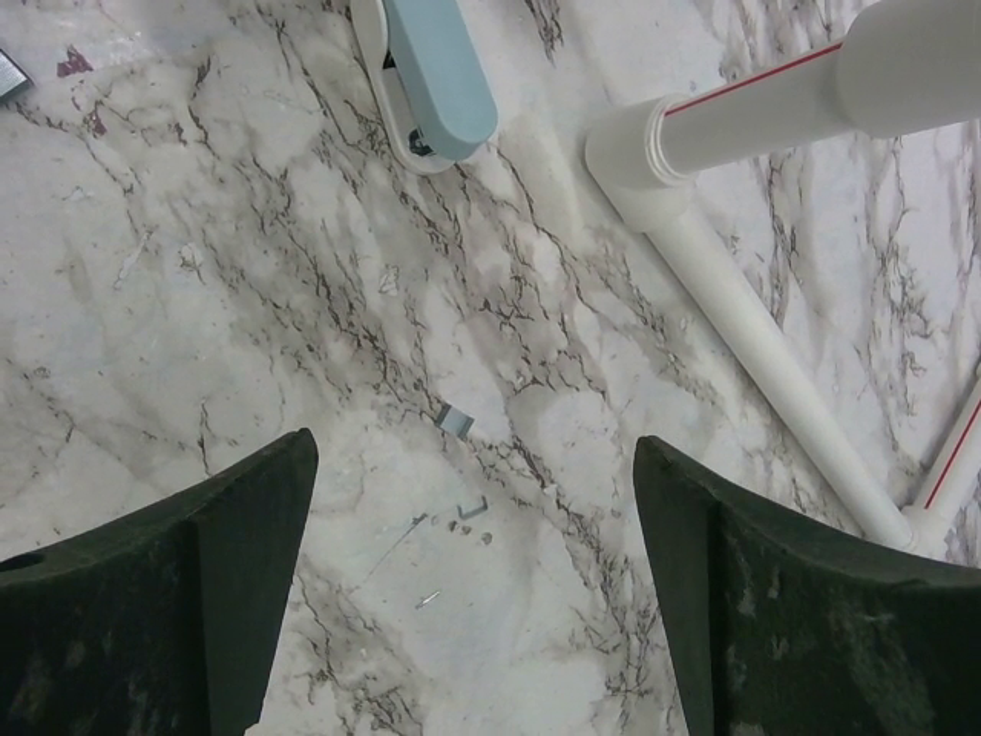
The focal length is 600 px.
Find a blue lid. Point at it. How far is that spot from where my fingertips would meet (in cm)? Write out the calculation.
Where the fingertips would meet: pixel (471, 451), depth ≈ 14.9 cm
Blue lid: pixel (451, 100), depth ≈ 19.1 cm
Ahead = object depth − fingertip depth = 19.1 − 14.9 = 4.2 cm
Right of the fingertips ≈ -0.8 cm
Down from the fingertips ≈ -10.6 cm
Distance = √(ahead² + right² + down²) = √(4.2² + (-0.8)² + (-10.6)²) = 11.4 cm
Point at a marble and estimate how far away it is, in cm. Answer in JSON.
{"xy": [230, 275], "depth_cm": 20.4}
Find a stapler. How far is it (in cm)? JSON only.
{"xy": [426, 77], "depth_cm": 18.8}
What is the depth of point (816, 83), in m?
0.161
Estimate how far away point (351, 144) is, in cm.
21.7
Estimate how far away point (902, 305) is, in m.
0.400
